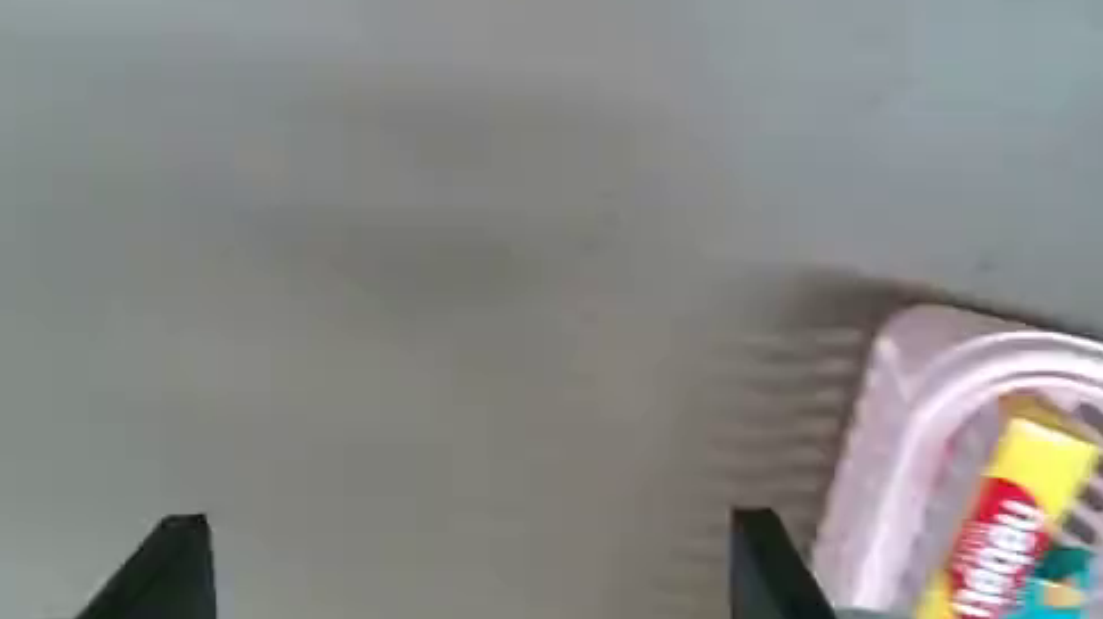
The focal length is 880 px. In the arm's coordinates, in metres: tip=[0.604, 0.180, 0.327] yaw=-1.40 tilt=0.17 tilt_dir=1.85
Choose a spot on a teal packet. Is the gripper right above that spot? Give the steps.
Teal packet: pixel (1040, 613)
Where the gripper would land: (618, 231)
Gap right in the image ≈ 0.210 m
Gap up in the image ≈ -0.178 m
Image right, in the arm's axes = (cos(yaw), sin(yaw)) = (cos(-1.40), sin(-1.40)) = (0.170, -0.985)
Image up, in the arm's axes = (-sin(yaw), cos(yaw)) = (0.985, 0.170)
Move = gap right · image right + gap up · image up = 0.210 · (0.170, -0.985) + (-0.178) · (0.985, 0.170) = (-0.140, -0.237) m
Target = tip + move = (0.604, 0.180) + (-0.140, -0.237) = (0.464, -0.057) m
Length of the move = √((-0.140)² + (-0.237)²) = 0.275 m
Lined up (within 0.02 m)? 0.275 ≥ 0.02, so no
